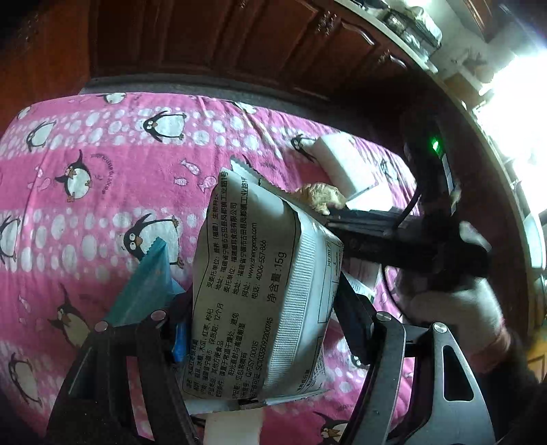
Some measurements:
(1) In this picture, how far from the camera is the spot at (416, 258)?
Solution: 0.101 meters
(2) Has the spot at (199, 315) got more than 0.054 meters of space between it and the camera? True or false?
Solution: True
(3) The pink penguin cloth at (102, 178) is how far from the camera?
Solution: 0.154 meters
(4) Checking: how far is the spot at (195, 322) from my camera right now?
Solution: 0.077 meters
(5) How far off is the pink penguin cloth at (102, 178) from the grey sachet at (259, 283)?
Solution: 0.189 meters
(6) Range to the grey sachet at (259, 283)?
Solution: 0.077 meters
